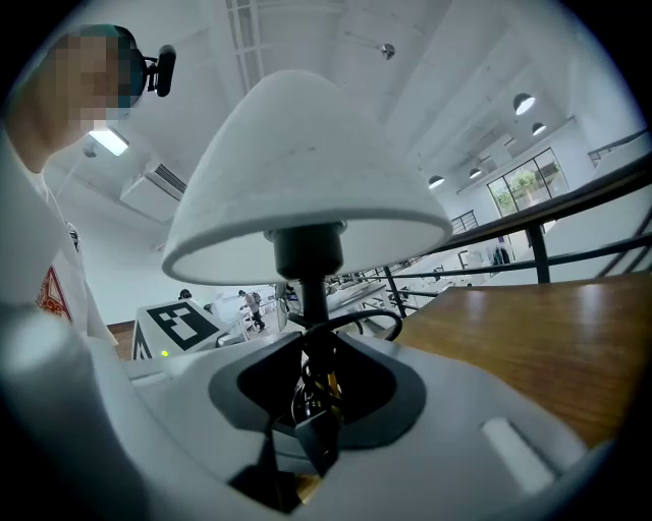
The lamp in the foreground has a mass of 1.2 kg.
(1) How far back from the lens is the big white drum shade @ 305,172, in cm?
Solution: 5.4 centimeters
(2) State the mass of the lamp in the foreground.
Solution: The lamp in the foreground has a mass of 1.2 kg.
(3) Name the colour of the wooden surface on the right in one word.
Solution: Brown
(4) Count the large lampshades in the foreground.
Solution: There is one large lampshade in the foreground.
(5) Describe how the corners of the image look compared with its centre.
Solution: The corners are black, while the centre is brightly lit.
